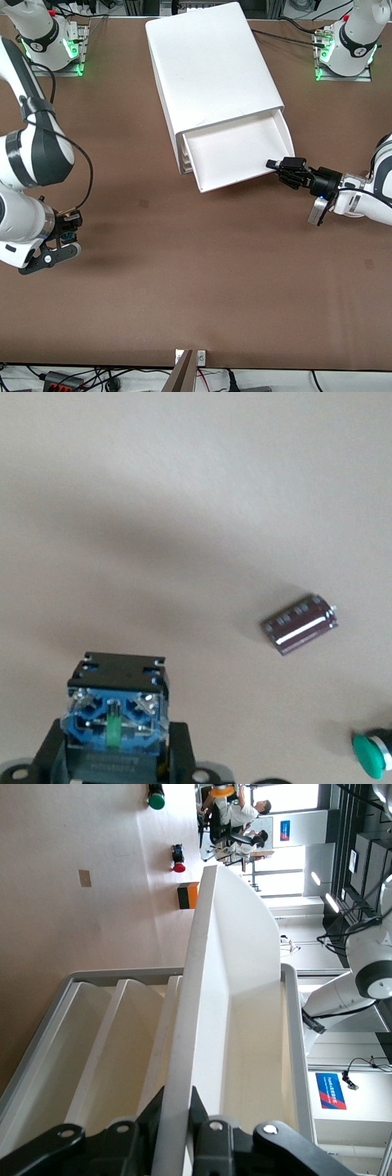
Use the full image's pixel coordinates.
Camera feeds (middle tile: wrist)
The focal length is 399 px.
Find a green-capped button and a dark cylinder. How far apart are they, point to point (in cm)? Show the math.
Green-capped button: at (378, 756), depth ≈ 33.9 cm
Dark cylinder: at (300, 624), depth ≈ 31.3 cm
Gap in the image plane ≈ 14.0 cm
Depth gap = 33.9 − 31.3 = 2.6 cm
Distance = √(gap in the image plane² + depth gap²) = √(14.0² + 2.6²) = 14.2 cm
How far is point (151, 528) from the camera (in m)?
0.32
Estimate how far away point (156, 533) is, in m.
0.32
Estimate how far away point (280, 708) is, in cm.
36.0
